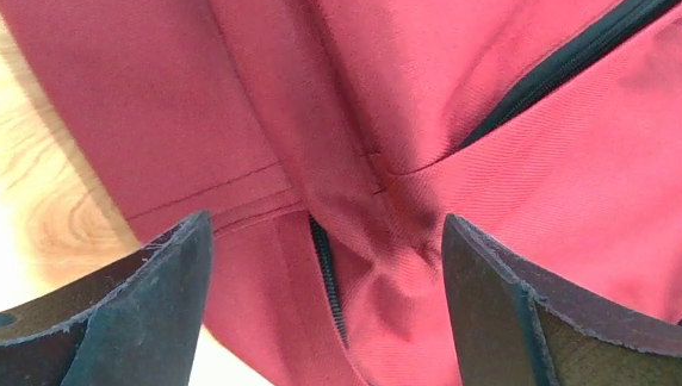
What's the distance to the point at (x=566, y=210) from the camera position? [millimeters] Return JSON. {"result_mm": 238}
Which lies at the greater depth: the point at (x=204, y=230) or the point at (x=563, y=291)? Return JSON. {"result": "point at (x=204, y=230)"}
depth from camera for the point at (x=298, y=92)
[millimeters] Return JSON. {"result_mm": 183}
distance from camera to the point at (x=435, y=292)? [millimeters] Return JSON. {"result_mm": 210}
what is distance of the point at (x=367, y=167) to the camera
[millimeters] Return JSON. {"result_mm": 193}
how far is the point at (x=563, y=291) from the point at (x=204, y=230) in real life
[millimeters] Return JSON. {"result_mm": 86}
